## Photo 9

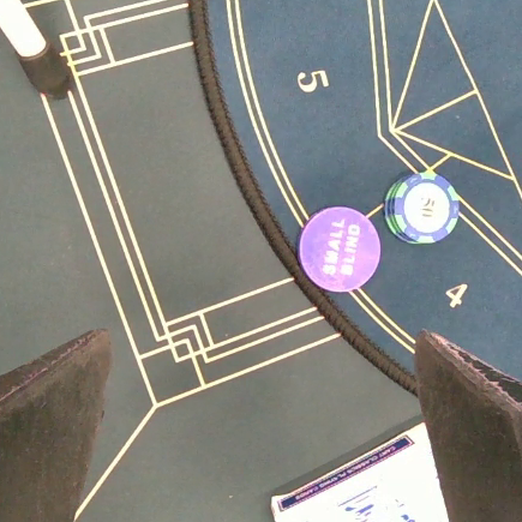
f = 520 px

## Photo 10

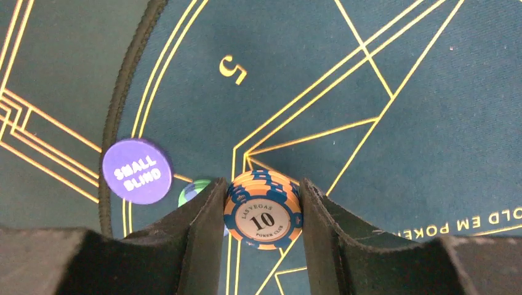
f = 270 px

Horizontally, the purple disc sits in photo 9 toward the right.
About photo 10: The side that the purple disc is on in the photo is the left.
